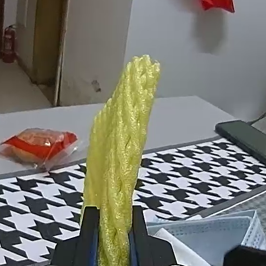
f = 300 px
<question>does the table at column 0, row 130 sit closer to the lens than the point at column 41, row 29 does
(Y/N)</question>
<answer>Y</answer>
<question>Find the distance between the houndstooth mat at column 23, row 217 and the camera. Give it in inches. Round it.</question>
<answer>approximately 10 in</answer>
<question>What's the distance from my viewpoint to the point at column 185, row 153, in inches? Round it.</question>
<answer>approximately 16 in</answer>
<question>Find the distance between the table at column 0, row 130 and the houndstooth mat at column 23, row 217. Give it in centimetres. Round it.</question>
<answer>approximately 18 cm</answer>
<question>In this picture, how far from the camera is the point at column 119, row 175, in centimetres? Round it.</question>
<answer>approximately 11 cm</answer>
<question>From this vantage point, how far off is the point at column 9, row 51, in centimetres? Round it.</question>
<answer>approximately 329 cm</answer>
